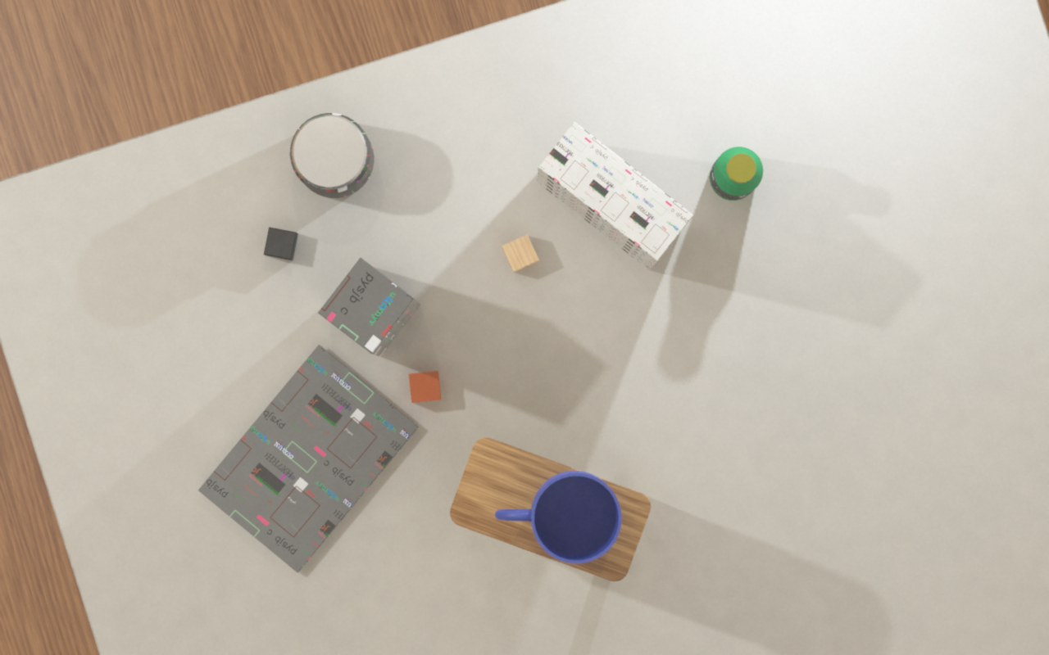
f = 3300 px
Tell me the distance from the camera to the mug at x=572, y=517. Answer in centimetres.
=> Maybe 339 centimetres.
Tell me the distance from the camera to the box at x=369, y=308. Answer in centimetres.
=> Maybe 334 centimetres.
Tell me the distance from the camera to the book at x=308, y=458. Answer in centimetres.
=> Maybe 354 centimetres.
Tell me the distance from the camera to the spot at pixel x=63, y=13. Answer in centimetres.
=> Maybe 429 centimetres.
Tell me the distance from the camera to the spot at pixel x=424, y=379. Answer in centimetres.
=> Maybe 352 centimetres.
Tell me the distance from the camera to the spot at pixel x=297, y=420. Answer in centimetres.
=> Maybe 354 centimetres.
